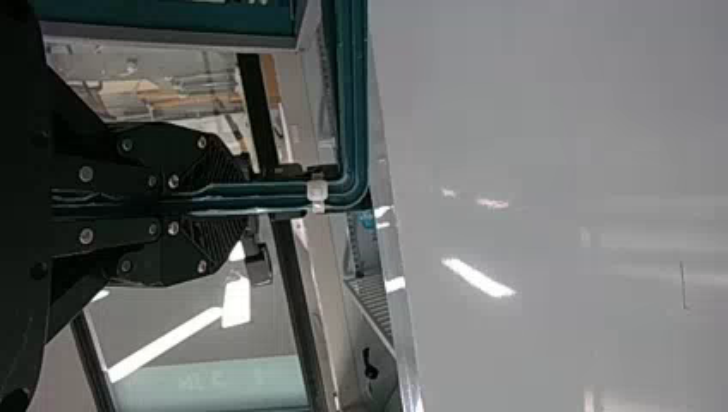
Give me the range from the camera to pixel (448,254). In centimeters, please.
Approximately 25.2 centimeters.

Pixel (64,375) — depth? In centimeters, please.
Around 85.6 centimeters.

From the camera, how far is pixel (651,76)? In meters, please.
Around 0.276 meters.

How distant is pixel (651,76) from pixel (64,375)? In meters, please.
Roughly 1.187 meters in a straight line.

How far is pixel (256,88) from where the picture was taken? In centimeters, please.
I'd estimate 70.8 centimeters.

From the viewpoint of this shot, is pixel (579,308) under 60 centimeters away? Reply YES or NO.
YES.

